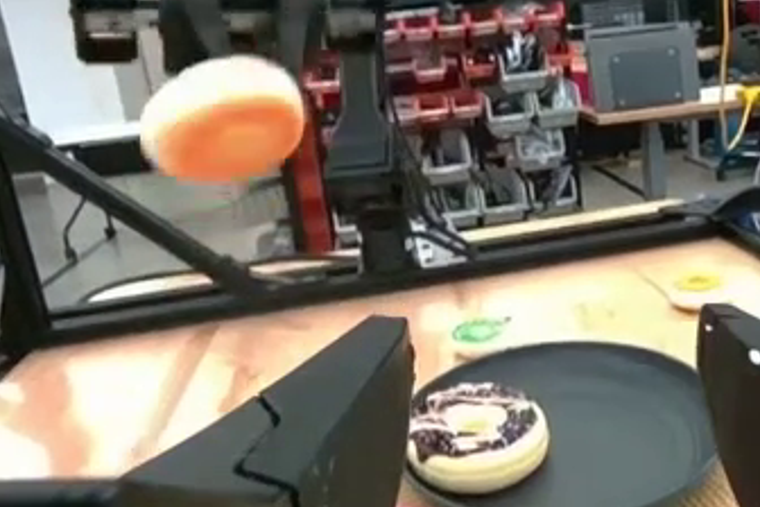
Relative to the chocolate-iced donut seen at 476,422, the gripper is on the right.
On the horizontal axis of the image, the gripper is positioned relative to the orange donut seen at 225,116 on the right.
Toward the chocolate-iced donut seen at 476,422, the orange donut seen at 225,116 must move in the image in this vertical direction: down.
